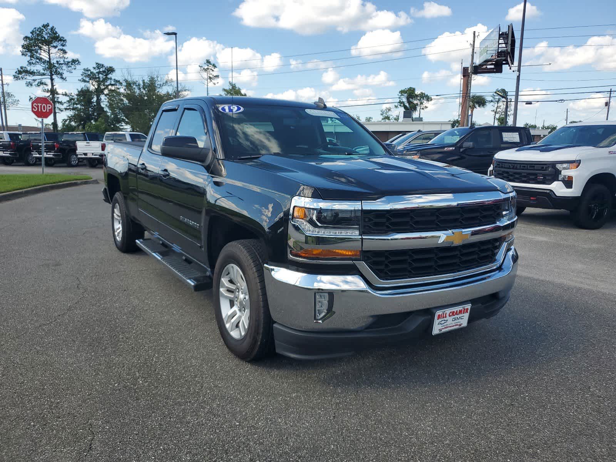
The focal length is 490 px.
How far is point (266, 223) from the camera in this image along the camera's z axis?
307 centimetres

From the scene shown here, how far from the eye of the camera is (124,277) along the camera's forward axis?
218 inches

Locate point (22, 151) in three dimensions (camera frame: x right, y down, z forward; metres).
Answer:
(-15.51, -4.30, 26.78)

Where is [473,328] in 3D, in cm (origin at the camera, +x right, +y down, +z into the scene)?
(138, 82, 411)

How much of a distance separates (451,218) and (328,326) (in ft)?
3.36

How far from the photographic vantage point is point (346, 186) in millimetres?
2953

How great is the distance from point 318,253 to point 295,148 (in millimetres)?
1601

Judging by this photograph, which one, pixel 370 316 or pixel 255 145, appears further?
pixel 255 145

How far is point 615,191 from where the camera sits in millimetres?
8766

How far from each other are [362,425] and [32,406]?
1.93 metres

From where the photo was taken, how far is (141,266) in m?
6.02

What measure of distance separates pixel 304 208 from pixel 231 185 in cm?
91

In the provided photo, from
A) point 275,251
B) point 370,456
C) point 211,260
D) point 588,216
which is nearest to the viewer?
point 370,456

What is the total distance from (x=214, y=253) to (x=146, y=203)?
5.89ft

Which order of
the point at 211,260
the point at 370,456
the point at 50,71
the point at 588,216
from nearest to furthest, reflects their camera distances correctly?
the point at 370,456
the point at 211,260
the point at 588,216
the point at 50,71

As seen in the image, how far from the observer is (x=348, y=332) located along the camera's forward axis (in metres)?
2.91

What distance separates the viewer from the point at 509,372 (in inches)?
132

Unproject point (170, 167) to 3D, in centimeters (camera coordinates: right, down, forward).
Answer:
(-130, -60, 467)

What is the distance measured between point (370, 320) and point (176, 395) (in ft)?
4.22

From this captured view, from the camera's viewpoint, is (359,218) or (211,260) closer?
(359,218)

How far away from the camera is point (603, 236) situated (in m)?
8.23

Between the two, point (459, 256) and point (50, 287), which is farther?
point (50, 287)

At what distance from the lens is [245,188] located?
3400 millimetres
